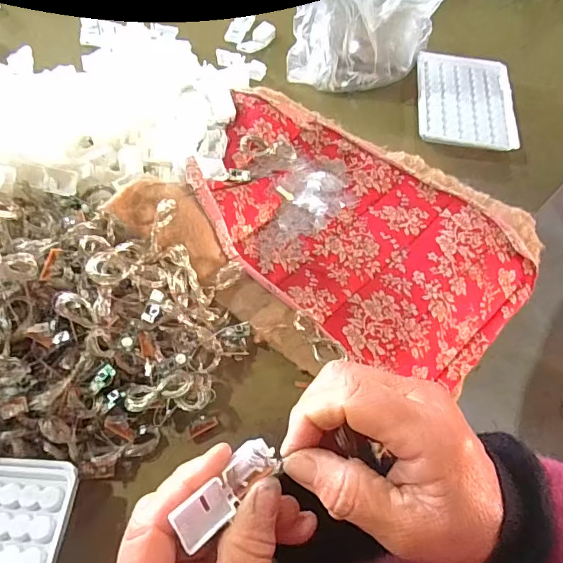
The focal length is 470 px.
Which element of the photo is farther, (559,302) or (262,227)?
(559,302)

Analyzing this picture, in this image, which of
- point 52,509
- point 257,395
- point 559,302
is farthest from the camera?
point 559,302

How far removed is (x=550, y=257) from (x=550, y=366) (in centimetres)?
30.4

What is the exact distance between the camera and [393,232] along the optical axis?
0.41 m

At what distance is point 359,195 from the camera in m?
0.43

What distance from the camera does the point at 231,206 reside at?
37.9 cm

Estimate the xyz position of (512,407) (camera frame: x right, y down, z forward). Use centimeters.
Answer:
(53.0, 28.9, 107.8)

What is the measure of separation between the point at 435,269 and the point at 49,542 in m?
0.33

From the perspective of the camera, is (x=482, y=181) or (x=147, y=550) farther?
(x=482, y=181)

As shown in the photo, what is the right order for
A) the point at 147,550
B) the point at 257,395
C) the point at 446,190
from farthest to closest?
the point at 446,190 → the point at 257,395 → the point at 147,550

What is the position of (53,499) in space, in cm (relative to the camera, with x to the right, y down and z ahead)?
(-13.3, 12.7, 27.4)

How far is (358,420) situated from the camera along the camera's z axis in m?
0.21

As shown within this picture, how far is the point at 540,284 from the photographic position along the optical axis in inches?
47.99

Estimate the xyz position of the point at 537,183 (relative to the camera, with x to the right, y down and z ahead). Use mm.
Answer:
(248, -95, 454)

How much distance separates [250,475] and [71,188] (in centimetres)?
25.9

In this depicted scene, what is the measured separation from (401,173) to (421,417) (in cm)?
28.1

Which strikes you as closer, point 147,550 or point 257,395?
point 147,550

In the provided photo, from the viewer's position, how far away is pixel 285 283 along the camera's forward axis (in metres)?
0.38

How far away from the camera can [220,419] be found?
0.33 metres

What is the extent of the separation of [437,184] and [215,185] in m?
0.20

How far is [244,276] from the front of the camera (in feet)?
1.24

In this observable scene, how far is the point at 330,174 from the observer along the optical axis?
436mm

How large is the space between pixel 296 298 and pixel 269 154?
0.15 metres
